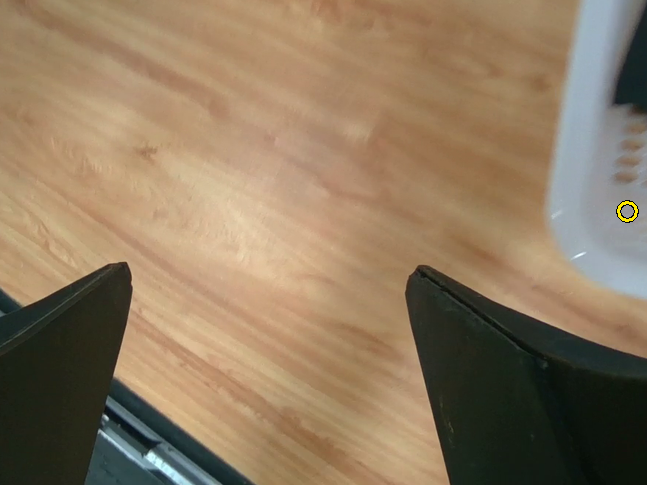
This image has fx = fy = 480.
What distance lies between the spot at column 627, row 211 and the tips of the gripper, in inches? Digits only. 10.0
